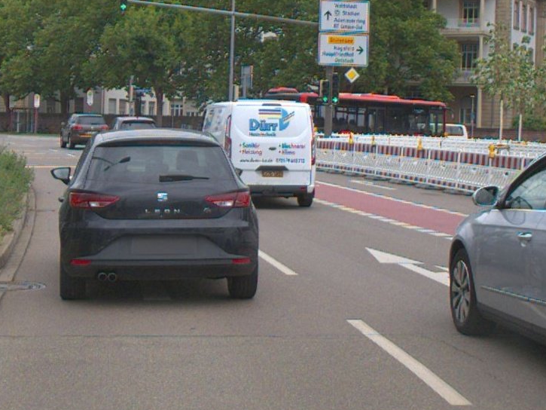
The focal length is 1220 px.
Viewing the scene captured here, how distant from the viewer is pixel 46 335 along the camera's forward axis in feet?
28.7

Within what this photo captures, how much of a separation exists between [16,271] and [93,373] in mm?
5296

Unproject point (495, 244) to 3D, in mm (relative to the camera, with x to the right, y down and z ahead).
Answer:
(1491, 248, 8406)

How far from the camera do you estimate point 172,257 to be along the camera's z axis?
31.1 feet

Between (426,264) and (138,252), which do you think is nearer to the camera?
(138,252)

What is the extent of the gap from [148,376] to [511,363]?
2335 millimetres

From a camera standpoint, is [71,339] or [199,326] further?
[199,326]

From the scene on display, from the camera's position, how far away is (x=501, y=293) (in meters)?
8.46

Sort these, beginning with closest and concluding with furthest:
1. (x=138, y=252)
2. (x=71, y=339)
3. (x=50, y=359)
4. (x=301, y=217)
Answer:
(x=50, y=359) → (x=71, y=339) → (x=138, y=252) → (x=301, y=217)

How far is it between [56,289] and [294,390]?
4.78 metres

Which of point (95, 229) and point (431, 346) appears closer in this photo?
point (431, 346)

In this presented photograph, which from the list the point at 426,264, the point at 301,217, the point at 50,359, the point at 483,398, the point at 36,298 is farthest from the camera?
the point at 301,217

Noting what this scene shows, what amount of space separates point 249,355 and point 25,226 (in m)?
11.0

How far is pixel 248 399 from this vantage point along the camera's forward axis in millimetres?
6684

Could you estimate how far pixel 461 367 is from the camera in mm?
7738

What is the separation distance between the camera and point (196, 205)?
958cm

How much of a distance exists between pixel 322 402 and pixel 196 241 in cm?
302

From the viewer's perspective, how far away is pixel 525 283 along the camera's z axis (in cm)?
793

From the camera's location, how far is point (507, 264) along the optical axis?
816 centimetres

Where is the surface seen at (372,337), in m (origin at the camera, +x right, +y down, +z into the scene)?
(0.70, 0.89, 8.79)

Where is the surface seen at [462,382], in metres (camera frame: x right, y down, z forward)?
(1.08, 0.97, 7.19)

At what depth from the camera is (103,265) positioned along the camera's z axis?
31.2ft

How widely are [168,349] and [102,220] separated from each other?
5.54 ft
